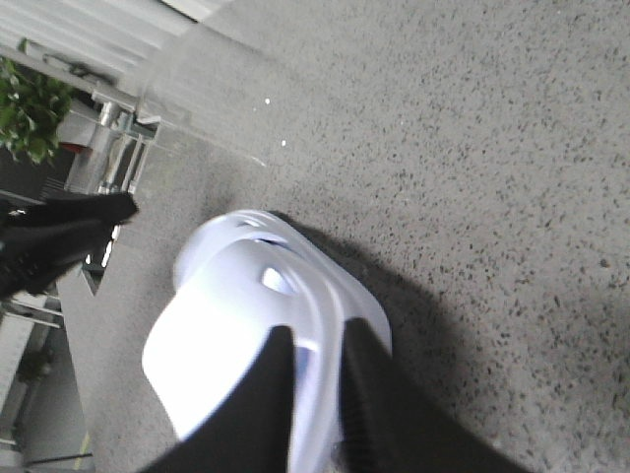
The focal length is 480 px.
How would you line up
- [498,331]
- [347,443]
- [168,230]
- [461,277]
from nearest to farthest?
[347,443] < [498,331] < [461,277] < [168,230]

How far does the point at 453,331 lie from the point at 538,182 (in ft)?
0.246

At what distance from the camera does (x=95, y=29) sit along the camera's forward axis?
1.135m

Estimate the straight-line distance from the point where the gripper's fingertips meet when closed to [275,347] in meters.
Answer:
0.021

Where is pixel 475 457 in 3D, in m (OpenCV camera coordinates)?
(0.020, 0.029, 0.062)

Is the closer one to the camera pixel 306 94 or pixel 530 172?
pixel 530 172

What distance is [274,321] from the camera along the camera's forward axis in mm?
204

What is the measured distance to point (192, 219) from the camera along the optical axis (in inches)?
21.85

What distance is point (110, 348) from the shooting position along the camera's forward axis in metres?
0.648

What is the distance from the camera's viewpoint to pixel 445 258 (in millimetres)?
235

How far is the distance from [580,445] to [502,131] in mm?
138

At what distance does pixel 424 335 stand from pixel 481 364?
3.4 centimetres

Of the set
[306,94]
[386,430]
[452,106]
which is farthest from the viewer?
[306,94]

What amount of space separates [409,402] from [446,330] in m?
0.151

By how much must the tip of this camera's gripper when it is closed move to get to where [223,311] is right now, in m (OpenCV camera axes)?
(-0.043, 0.006, 0.097)

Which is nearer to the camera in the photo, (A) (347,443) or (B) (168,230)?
(A) (347,443)

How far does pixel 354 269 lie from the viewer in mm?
288

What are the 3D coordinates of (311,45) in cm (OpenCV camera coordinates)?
(-0.7, -16.5, 44.2)

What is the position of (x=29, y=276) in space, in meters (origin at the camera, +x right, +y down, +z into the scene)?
(-0.218, 0.038, 0.366)

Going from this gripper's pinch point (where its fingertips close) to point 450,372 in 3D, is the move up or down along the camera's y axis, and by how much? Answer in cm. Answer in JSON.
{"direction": "down", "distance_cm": 3.2}

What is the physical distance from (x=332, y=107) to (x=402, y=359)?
0.691 feet

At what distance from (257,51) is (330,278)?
0.406 m

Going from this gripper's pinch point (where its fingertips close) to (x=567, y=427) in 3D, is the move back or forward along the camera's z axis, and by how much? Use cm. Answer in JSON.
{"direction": "forward", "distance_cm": 5.1}

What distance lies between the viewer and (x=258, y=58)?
0.549m

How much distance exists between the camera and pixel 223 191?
0.502 meters

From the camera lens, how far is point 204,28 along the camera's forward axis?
0.815 meters

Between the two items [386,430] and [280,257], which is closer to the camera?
[386,430]
